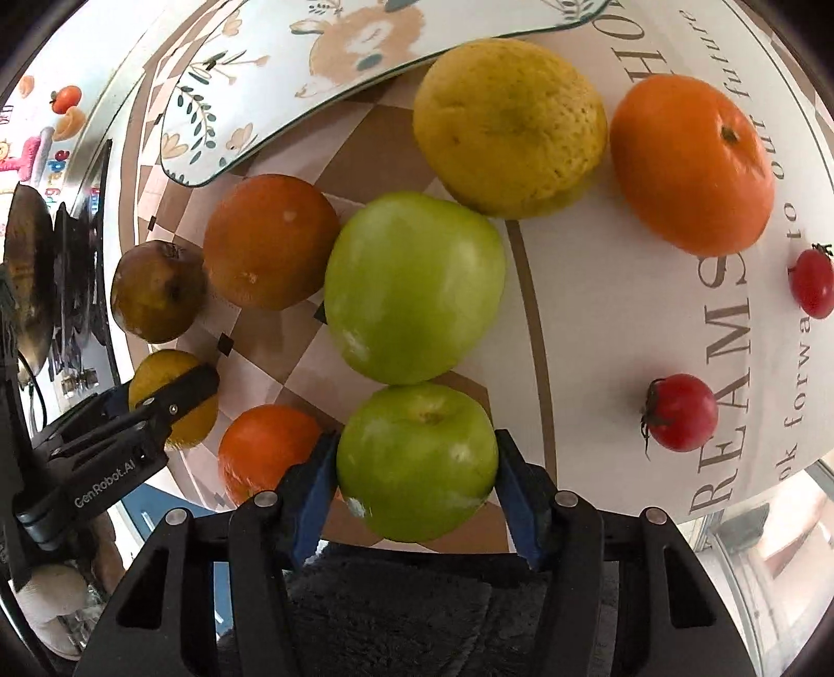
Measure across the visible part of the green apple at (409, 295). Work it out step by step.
Actual size ≈ 5.2 cm
Edges: (386, 382), (436, 199)
Size in pixels = √((436 − 386)² + (382 − 199)²) = 190 px
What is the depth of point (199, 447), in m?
0.222
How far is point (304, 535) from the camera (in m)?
0.066
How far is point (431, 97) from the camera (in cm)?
6.5
